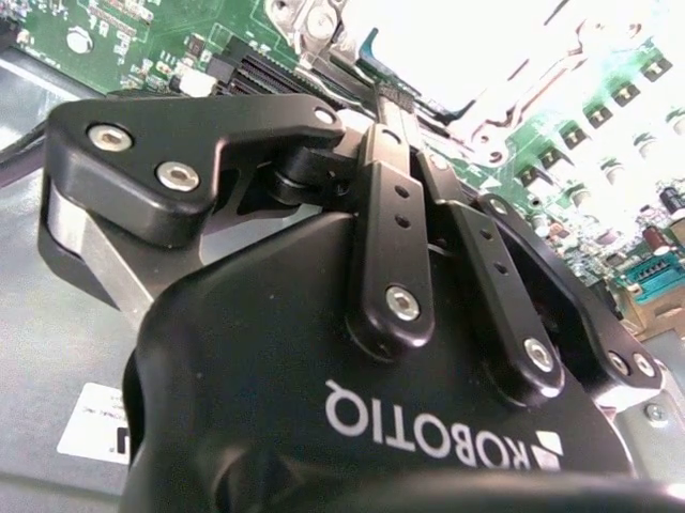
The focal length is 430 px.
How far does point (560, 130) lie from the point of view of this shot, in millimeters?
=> 150 mm
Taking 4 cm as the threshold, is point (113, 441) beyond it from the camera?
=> Yes
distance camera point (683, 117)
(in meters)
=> 0.146 m
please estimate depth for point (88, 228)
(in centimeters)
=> 8.4 cm
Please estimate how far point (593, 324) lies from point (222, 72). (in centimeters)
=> 12.1 cm
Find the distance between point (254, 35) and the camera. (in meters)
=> 0.129 m
